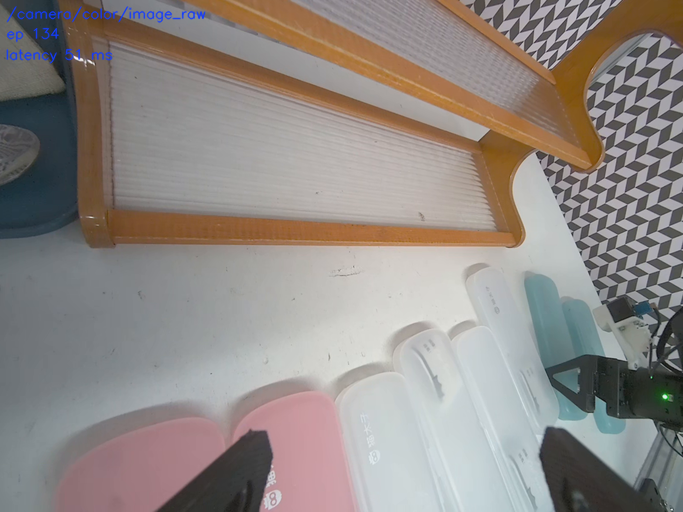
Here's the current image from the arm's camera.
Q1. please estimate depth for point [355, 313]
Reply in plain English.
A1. Roughly 29.0 centimeters from the viewpoint.

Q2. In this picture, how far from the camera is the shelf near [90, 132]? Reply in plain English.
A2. Maybe 21.7 centimeters.

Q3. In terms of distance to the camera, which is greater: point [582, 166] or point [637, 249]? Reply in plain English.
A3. point [637, 249]

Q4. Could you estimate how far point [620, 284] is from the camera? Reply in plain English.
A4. Roughly 56.1 centimeters from the viewpoint.

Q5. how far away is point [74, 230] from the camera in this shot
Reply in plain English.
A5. Roughly 22.8 centimeters.

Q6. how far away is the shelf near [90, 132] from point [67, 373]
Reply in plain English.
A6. Estimated: 13.9 centimeters.

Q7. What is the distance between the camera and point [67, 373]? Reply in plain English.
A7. Depth: 19.9 centimeters.

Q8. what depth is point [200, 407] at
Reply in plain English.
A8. It's roughly 21.4 centimeters from the lens.

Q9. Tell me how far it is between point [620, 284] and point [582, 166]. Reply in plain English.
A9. Best guess: 43.9 centimeters.

